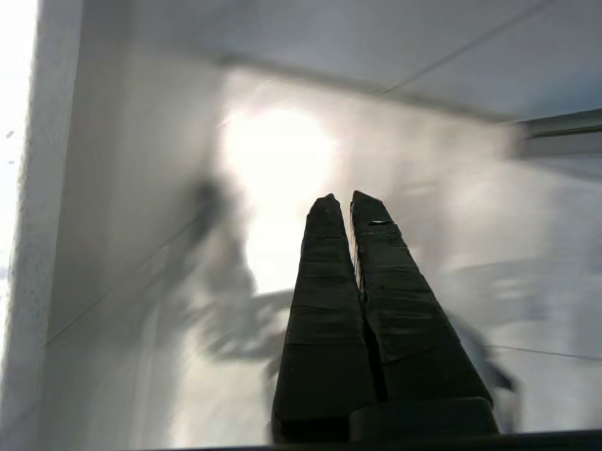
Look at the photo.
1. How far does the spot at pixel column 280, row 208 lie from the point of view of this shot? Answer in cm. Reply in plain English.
The depth is 102.8 centimetres.
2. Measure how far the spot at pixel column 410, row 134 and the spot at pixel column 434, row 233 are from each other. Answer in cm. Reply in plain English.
My estimate is 26.9 centimetres.
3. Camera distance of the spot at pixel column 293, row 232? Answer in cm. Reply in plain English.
It's 103.4 centimetres away.
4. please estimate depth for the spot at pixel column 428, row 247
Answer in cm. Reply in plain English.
Somewhere near 108.6 centimetres.
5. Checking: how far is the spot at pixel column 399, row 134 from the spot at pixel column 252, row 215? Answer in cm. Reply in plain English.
About 42.5 centimetres apart.
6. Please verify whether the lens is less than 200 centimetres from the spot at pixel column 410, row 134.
yes
